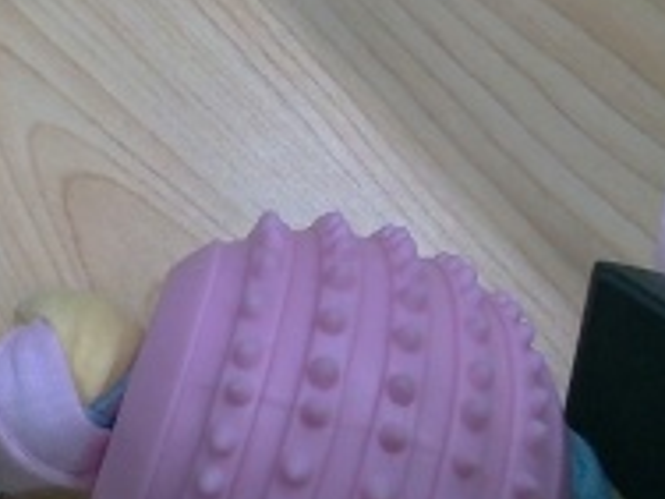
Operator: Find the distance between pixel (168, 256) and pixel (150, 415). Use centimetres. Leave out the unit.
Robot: 7.0
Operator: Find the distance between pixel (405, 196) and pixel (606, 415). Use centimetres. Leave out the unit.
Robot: 7.3
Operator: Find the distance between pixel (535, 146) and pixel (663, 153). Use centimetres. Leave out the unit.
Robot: 2.5
